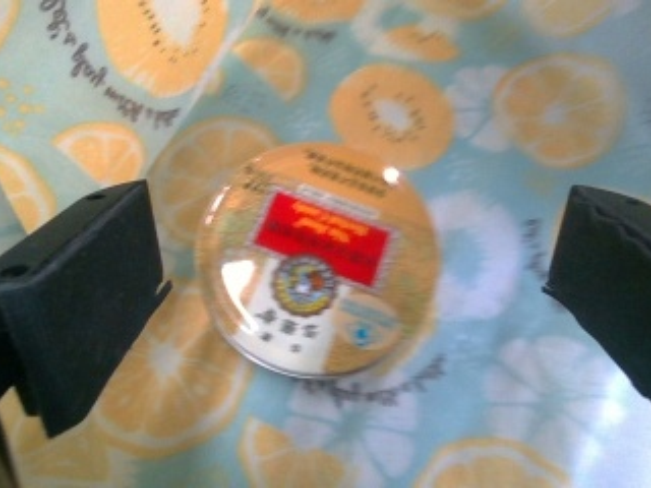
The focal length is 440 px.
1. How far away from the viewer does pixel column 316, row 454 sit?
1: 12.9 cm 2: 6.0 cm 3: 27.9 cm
1
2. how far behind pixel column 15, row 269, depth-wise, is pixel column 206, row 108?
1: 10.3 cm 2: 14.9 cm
1
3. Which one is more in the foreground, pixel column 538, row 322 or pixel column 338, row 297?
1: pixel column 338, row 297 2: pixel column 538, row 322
1
